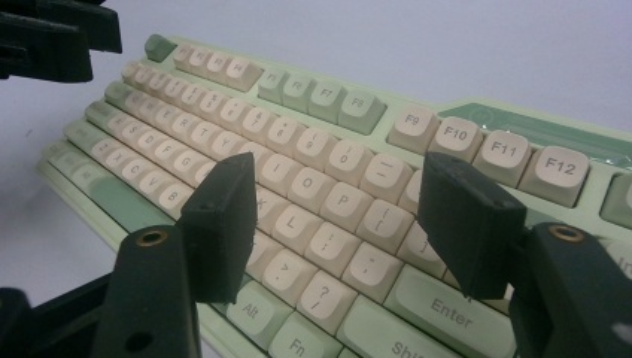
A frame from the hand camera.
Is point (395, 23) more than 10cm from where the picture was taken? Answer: Yes
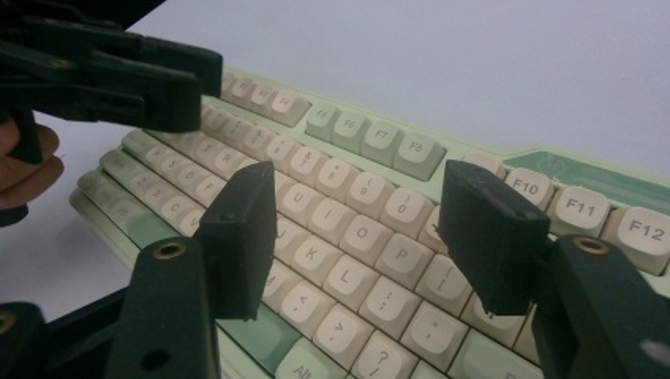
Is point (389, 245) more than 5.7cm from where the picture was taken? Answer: Yes
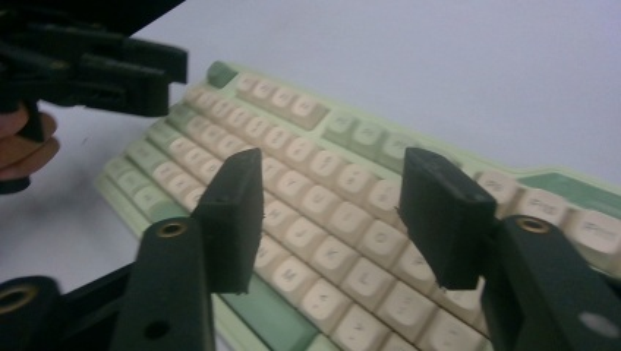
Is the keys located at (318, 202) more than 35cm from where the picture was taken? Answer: No
